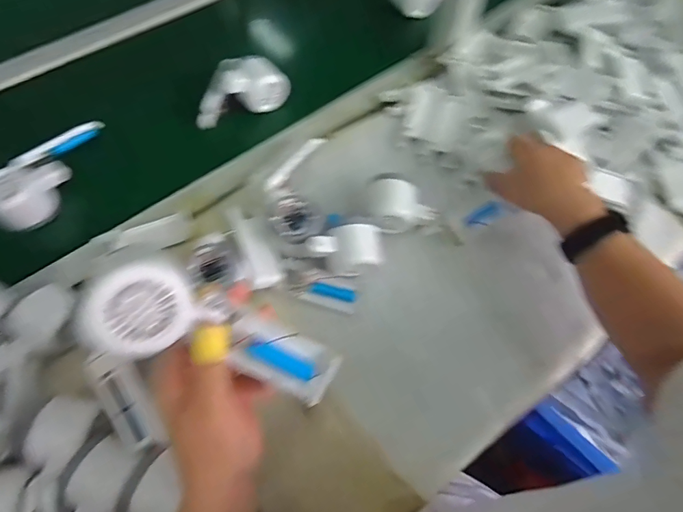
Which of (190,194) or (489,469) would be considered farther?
(489,469)

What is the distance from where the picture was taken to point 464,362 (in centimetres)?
46.5

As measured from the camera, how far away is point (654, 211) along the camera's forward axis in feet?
1.78

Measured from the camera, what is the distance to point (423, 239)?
50.8 cm

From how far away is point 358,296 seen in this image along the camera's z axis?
469mm

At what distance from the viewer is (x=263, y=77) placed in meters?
0.57

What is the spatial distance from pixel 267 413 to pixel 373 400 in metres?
0.11

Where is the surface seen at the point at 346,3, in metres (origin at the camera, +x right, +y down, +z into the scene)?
(0.009, -0.449, 0.754)

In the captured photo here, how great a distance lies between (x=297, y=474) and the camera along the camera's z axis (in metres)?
0.42

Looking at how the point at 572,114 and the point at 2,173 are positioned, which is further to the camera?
the point at 572,114

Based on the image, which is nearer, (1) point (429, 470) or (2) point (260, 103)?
(1) point (429, 470)

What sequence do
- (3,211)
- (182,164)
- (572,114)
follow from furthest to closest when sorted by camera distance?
(182,164), (572,114), (3,211)

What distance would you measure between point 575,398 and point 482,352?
265 mm

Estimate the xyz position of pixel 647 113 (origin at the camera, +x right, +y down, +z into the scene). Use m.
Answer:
(0.398, -0.186, 0.554)

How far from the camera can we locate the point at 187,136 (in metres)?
0.64

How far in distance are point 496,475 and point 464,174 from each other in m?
0.40

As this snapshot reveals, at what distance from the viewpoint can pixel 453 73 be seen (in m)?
0.58

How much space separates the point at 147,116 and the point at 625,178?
65.0 cm

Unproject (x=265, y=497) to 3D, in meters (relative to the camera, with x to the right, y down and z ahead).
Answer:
(-0.075, 0.238, 0.418)

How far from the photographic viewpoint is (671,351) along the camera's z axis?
367 mm

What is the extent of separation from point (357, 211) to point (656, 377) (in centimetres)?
32.9

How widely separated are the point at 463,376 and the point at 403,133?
0.32 meters

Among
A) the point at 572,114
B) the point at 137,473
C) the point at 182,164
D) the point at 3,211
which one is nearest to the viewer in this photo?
the point at 137,473
